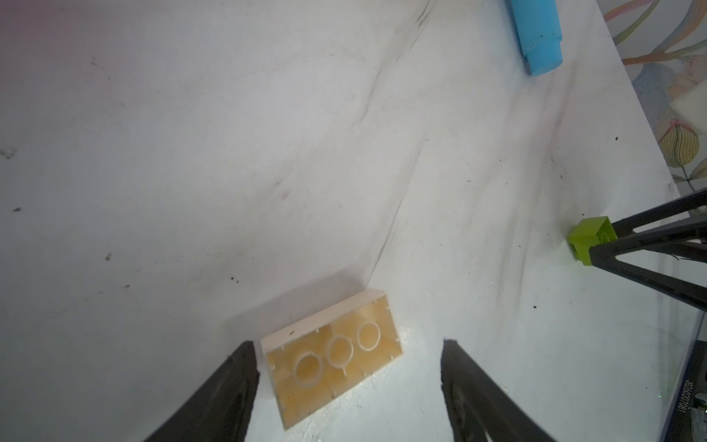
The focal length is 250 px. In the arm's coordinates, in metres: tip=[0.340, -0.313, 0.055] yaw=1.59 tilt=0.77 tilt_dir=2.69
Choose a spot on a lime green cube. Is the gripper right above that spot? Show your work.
Lime green cube: at (593, 232)
Spot straight below the gripper: (331, 340)
Error right in the image ≈ 0.248 m
Error up in the image ≈ 0.059 m
Image right, in the arm's axes = (cos(yaw), sin(yaw)) = (cos(1.59), sin(1.59)) = (-0.019, 1.000)
Image up, in the arm's axes = (-sin(yaw), cos(yaw)) = (-1.000, -0.019)
Move = error right × image right + error up × image up = 0.248 × (-0.019, 1.000) + 0.059 × (-1.000, -0.019) = (-0.064, 0.247) m
Target = tip + move = (0.340, -0.313) + (-0.064, 0.247) = (0.276, -0.066) m
Length of the move = √((-0.064)² + 0.247²) = 0.255 m
Lined up (within 0.02 m)? 0.255 ≥ 0.02, so no
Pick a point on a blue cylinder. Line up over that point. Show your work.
Blue cylinder: at (536, 16)
Spot straight below the gripper: (331, 340)
Error right in the image ≈ 0.199 m
Error up in the image ≈ 0.248 m
Image right, in the arm's axes = (cos(yaw), sin(yaw)) = (cos(1.59), sin(1.59)) = (-0.019, 1.000)
Image up, in the arm's axes = (-sin(yaw), cos(yaw)) = (-1.000, -0.019)
Move = error right × image right + error up × image up = 0.199 × (-0.019, 1.000) + 0.248 × (-1.000, -0.019) = (-0.252, 0.194) m
Target = tip + move = (0.340, -0.313) + (-0.252, 0.194) = (0.088, -0.119) m
Length of the move = √((-0.252)² + 0.194²) = 0.318 m
Lined up to begin with (within 0.02 m)? 0.318 ≥ 0.02, so no
